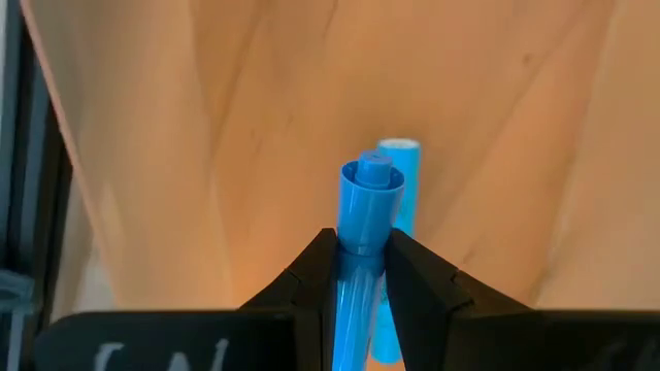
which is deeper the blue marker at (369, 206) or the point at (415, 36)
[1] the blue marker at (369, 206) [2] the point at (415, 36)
2
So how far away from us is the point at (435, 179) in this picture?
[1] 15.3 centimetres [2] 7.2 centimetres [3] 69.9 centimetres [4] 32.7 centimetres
1
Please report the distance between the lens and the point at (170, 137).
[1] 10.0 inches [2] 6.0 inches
2
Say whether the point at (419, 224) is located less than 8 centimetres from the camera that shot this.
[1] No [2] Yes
1
